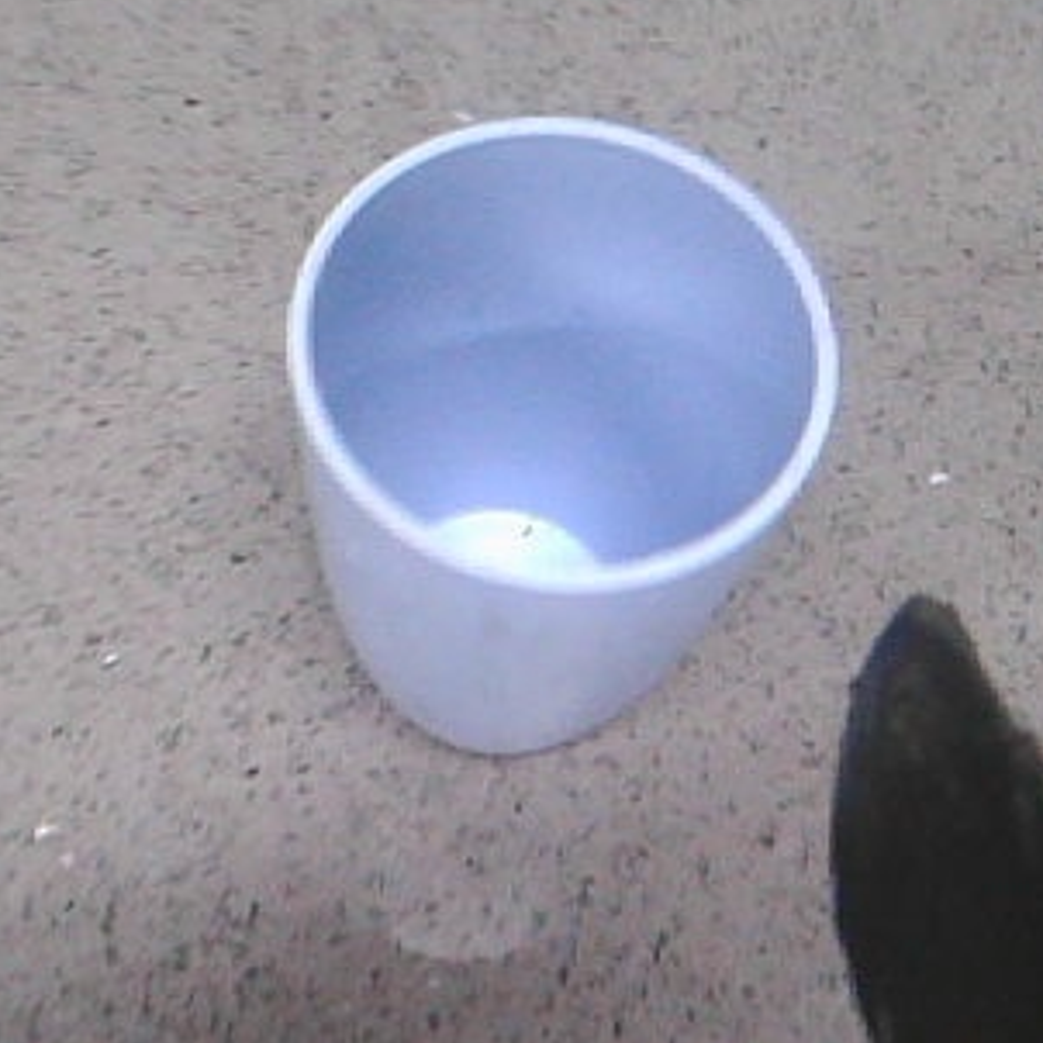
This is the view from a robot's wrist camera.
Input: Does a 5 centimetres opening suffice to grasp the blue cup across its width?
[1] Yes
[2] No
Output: 2
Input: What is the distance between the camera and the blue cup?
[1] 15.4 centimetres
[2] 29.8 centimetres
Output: 2
